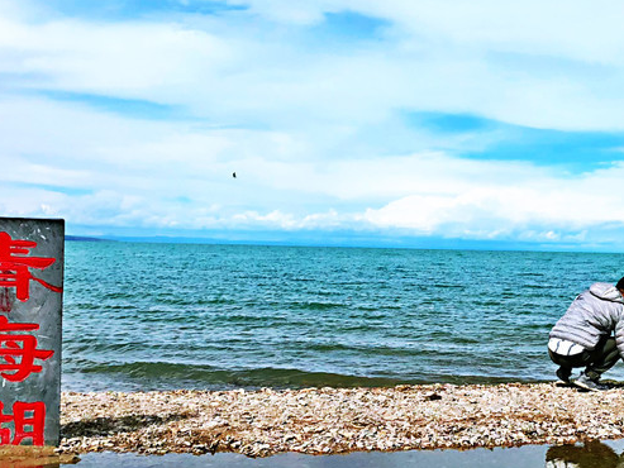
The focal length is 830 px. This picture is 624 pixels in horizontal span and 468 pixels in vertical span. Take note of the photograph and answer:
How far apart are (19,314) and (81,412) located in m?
3.31

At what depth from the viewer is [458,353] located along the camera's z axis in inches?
884

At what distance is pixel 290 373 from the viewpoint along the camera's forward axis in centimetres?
1945

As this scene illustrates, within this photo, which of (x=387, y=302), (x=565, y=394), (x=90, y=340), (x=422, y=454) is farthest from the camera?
(x=387, y=302)

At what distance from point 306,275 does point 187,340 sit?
4766 centimetres

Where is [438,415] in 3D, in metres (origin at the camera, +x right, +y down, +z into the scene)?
(1.95, 2.81, 12.49)

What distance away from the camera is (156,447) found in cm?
1111

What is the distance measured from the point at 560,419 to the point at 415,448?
104 inches

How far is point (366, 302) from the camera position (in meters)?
39.8

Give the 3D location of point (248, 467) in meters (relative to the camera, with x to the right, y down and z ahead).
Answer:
(-0.75, 2.85, 10.10)

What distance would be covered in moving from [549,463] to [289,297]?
1321 inches

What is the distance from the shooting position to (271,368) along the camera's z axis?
2012 centimetres

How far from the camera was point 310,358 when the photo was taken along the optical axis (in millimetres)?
21808

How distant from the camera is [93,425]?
12.5m

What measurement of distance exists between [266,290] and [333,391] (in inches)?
1366

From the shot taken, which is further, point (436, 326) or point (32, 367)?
point (436, 326)

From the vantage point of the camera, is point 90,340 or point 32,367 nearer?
point 32,367

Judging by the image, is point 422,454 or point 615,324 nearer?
point 422,454

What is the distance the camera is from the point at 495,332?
27.6 m

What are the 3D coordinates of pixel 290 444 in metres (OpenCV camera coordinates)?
(-0.27, 2.83, 11.05)

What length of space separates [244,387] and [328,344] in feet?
21.1

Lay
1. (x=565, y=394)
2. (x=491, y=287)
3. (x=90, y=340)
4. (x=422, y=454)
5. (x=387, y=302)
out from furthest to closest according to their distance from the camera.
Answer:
(x=491, y=287)
(x=387, y=302)
(x=90, y=340)
(x=565, y=394)
(x=422, y=454)

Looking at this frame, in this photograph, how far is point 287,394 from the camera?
601 inches
